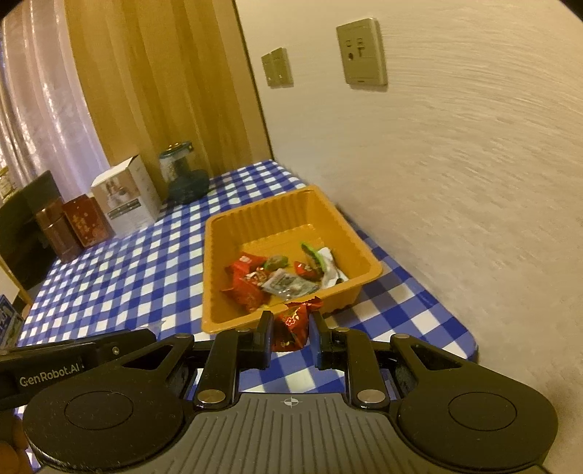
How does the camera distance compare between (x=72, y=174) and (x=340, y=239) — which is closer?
(x=340, y=239)

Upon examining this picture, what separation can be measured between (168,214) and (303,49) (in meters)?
0.551

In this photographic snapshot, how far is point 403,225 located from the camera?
34.2cm

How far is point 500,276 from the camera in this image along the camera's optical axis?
20.2 cm

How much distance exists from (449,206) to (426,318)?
137 millimetres

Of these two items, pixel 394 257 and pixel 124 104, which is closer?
pixel 394 257

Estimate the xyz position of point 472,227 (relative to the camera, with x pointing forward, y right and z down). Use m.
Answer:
(0.223, 0.177, -0.024)

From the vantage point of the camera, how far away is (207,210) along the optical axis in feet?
2.187

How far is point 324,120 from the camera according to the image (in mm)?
433

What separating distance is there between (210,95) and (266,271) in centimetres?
59.2

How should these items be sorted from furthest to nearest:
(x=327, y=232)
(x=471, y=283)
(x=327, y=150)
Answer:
(x=327, y=150)
(x=327, y=232)
(x=471, y=283)

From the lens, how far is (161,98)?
0.630 meters

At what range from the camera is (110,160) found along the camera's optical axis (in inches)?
25.98

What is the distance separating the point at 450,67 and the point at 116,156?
0.839 m

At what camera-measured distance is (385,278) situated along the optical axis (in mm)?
362

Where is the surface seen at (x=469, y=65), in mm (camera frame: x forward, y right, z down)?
(142, 142, -149)

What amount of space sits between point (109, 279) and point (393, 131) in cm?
62.3

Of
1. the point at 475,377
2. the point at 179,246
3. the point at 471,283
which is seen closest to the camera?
the point at 475,377

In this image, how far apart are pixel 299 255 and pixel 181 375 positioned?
37.7cm

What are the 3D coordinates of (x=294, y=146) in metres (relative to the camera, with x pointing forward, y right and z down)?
(0.633, 0.010, -0.259)

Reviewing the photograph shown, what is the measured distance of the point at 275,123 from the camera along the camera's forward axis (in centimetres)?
70.4

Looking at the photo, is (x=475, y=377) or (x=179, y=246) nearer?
(x=475, y=377)

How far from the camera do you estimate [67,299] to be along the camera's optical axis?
0.496 m
